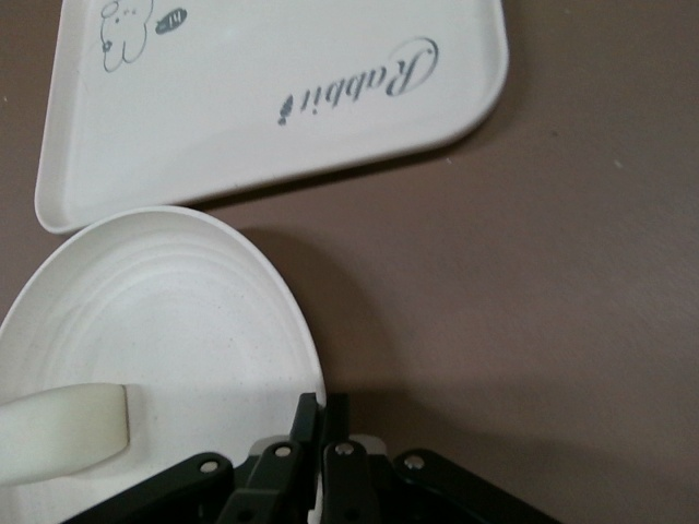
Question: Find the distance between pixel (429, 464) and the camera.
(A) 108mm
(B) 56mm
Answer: A

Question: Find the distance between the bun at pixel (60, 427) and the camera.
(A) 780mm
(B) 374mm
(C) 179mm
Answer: C

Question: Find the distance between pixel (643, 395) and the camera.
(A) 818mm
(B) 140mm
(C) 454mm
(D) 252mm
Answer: B

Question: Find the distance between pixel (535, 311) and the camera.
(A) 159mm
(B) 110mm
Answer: A

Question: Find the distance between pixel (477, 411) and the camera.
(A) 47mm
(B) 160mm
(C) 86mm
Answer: B

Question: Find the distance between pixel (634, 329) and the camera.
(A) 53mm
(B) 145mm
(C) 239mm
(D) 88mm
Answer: B

